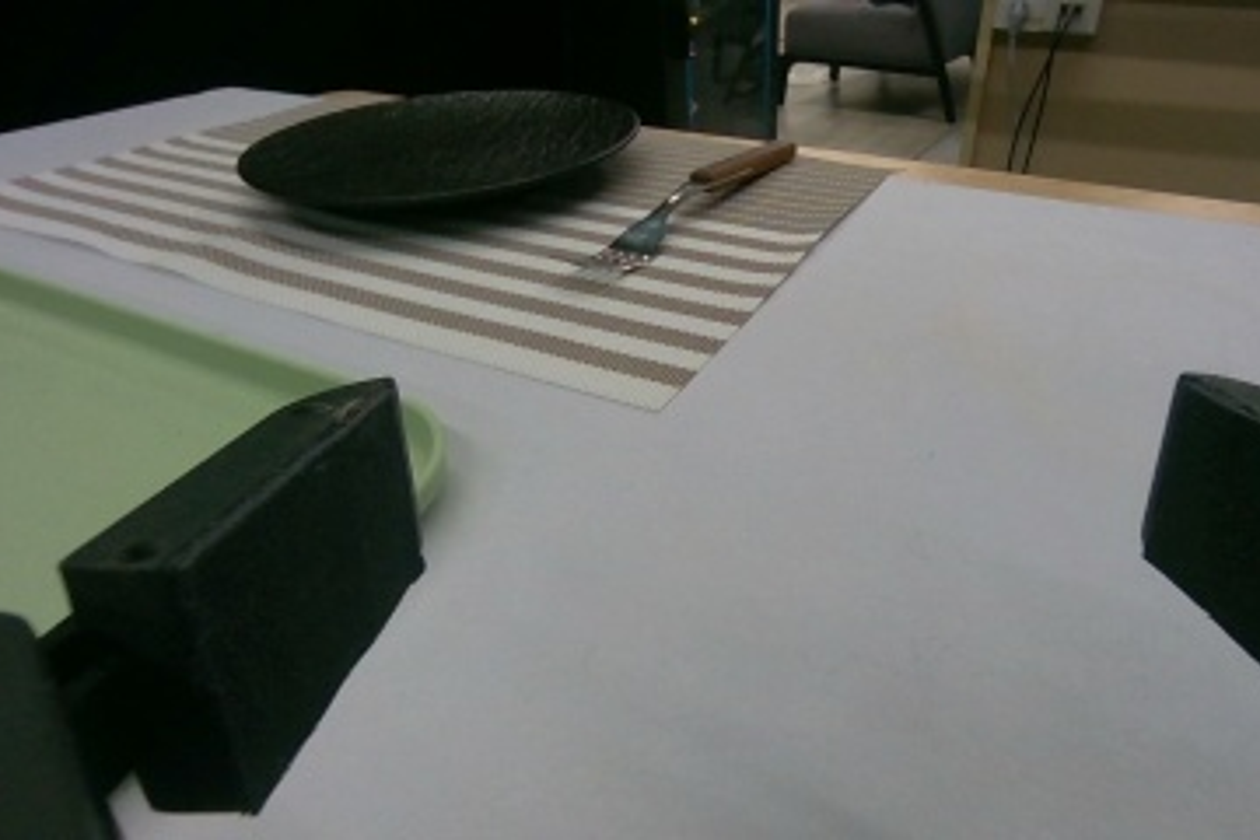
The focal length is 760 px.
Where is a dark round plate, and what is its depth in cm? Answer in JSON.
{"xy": [477, 145], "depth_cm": 45.0}
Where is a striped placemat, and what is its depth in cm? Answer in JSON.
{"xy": [453, 281], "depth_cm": 31.5}
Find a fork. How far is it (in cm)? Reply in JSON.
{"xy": [736, 169], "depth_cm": 39.0}
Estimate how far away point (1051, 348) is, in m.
0.263
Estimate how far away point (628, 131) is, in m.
0.415
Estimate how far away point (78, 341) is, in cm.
27.1
